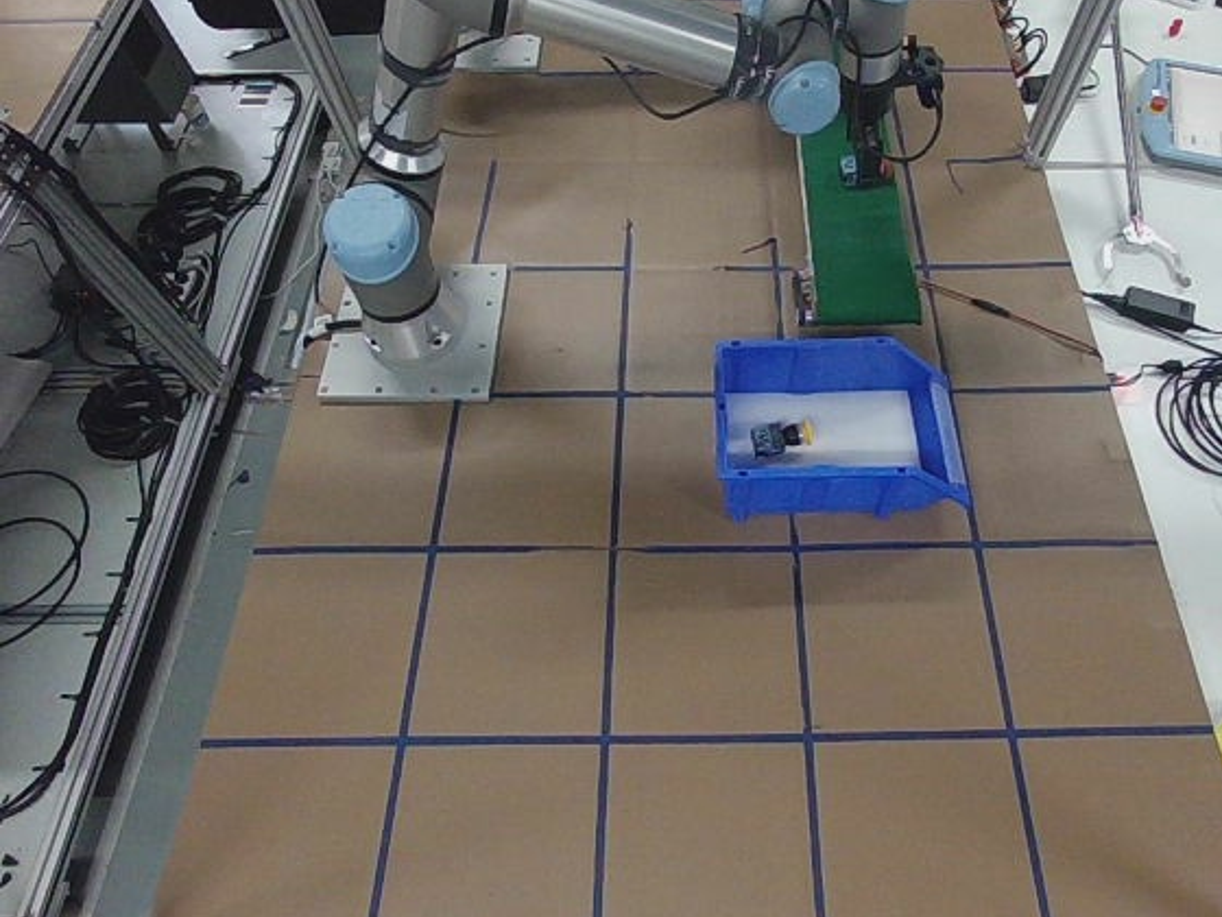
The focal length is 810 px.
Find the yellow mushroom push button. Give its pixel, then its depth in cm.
(769, 439), 107.9 cm
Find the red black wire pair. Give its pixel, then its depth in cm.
(985, 306), 125.1 cm
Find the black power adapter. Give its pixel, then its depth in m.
(1142, 304), 1.331 m
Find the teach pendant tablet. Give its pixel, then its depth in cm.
(1190, 116), 152.2 cm
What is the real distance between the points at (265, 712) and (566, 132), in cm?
104.5
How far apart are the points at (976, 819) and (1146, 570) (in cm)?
39.4
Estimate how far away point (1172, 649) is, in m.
0.987
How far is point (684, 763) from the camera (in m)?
0.933
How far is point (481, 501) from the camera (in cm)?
109.7
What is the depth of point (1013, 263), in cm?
129.3
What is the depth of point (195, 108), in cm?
237.4
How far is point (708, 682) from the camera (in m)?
0.976
